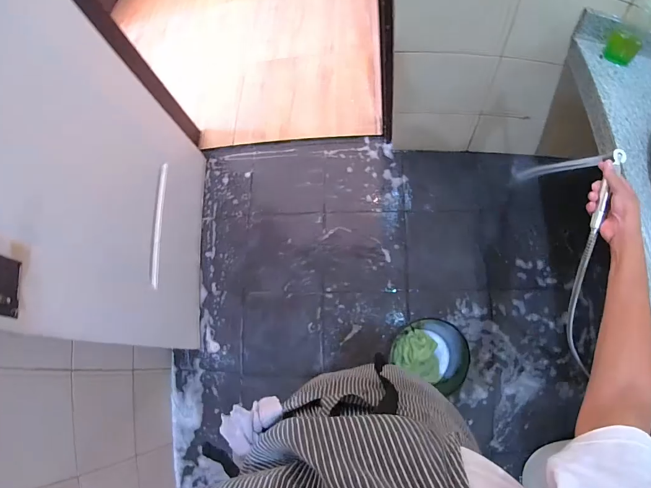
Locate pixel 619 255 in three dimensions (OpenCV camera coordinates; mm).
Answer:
(381, 5, 391)

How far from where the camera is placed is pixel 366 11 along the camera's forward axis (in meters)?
1.780

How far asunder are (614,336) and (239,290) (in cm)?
126.2

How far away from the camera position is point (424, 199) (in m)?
1.412

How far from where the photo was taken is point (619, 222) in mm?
411

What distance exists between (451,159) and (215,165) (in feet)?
3.291

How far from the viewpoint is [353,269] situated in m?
1.377

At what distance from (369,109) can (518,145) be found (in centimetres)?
63.7

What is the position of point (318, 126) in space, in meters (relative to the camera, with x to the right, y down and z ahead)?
(-0.032, -0.496, 1.553)

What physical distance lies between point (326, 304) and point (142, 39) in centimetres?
217.5

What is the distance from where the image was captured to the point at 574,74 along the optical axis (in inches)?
31.62

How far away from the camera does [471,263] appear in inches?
52.32

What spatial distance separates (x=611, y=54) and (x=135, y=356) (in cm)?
171.3

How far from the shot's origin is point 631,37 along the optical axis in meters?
0.607

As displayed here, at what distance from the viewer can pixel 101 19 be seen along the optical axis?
83.6cm

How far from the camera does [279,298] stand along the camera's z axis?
53.40 inches

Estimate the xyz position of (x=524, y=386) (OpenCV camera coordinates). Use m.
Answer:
(0.731, 0.513, 1.195)
